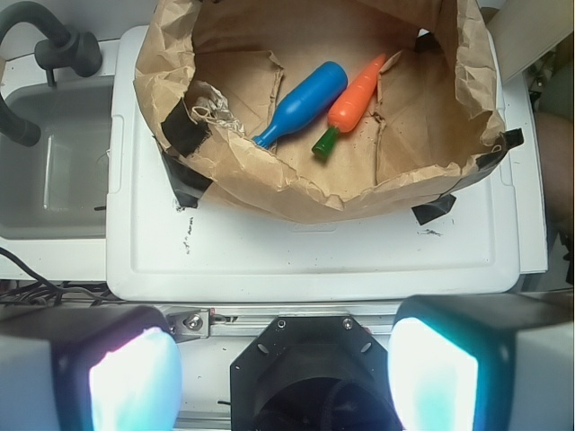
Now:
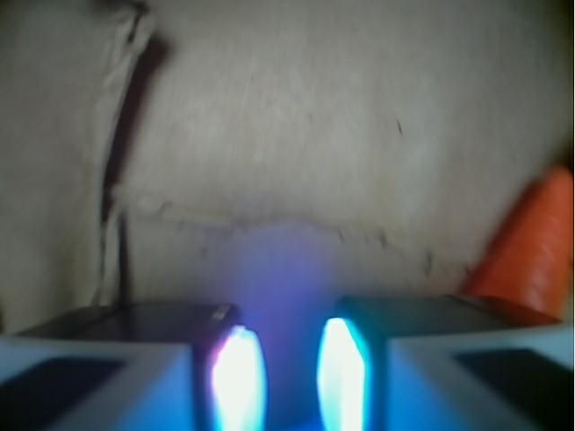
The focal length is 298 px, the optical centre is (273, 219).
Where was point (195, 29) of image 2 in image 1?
[289, 72]
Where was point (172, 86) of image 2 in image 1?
[286, 83]
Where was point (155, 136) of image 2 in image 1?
[283, 93]
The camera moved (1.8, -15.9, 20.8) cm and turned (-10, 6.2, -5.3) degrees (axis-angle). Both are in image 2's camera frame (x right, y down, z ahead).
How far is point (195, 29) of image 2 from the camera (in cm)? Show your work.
Same point in image 1: (289, 72)
Lens distortion: too large to triangulate
Estimated depth ≈ 6.0 cm
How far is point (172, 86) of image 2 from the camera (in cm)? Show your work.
Same point in image 1: (286, 83)
Lens distortion: small
Without the rotation = (286, 83) rotated by (10, -6.2, 5.3) degrees = (270, 15)
Shift in x = 270 − 172 = 98 px
Pixels from centre = 270 − 273 = -3 px
Depth = (focal length × move right − pixels from centre × move ahead) / shift = (298 × 1.8 − (-3) × 20.8) / 98 = (536.4 − (-62.4)) / 98 = 598.8 / 98 = 6.1 cm
